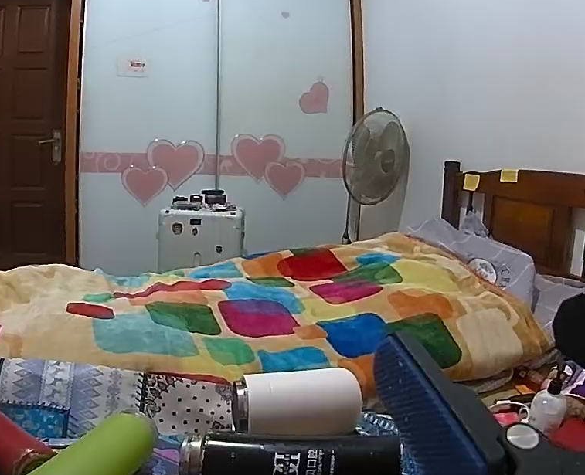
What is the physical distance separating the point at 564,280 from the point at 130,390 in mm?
1290

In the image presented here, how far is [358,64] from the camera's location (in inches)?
99.37

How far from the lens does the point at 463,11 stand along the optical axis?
172.2 cm

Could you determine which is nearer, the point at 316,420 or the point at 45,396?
the point at 316,420

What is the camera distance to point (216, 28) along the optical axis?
87.77 inches

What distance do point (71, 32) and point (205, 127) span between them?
0.821 metres

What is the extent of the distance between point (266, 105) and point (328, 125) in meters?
0.360

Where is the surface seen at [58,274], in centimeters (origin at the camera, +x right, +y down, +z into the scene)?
(-59.6, 10.4, 111.6)

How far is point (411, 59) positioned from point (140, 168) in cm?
142.8

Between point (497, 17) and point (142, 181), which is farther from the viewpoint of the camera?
point (142, 181)

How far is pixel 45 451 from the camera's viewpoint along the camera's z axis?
36.4cm

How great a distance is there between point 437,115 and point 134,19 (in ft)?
4.980

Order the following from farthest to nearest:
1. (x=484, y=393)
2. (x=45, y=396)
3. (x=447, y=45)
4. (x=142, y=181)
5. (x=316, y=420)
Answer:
(x=142, y=181), (x=447, y=45), (x=484, y=393), (x=45, y=396), (x=316, y=420)

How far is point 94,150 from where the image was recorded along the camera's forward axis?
2.118 m

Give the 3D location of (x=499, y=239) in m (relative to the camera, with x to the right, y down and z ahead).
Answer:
(0.773, 0.018, 1.642)

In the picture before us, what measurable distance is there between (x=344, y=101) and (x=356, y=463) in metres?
2.346

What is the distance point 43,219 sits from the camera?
8.506 ft

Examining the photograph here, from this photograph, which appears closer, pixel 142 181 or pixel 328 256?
pixel 328 256

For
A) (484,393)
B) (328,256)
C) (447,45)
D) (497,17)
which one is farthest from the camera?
(447,45)

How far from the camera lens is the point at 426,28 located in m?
1.973

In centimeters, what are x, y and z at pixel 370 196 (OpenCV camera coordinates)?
(35.2, -17.7, 210.5)

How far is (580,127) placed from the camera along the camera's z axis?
1.281m

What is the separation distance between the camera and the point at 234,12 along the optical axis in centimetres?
224.5
